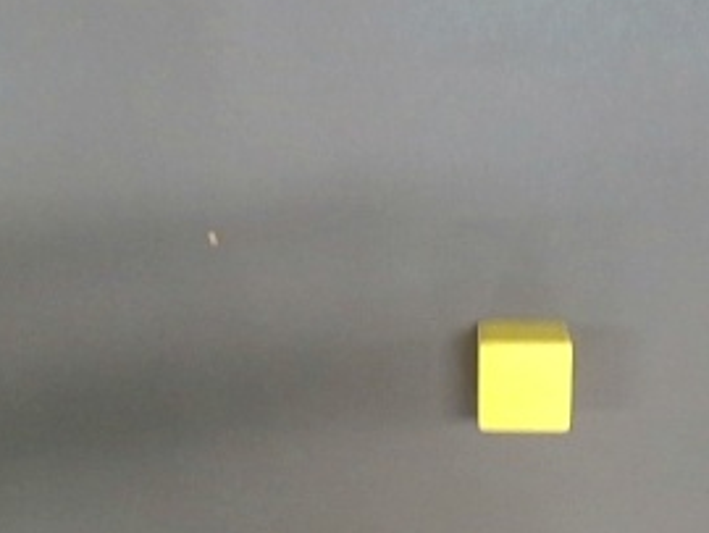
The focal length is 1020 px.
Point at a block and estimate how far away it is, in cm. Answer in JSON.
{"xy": [523, 376], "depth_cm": 53.8}
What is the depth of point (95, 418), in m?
0.601
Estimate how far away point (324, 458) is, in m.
0.601
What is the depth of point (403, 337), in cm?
58.7
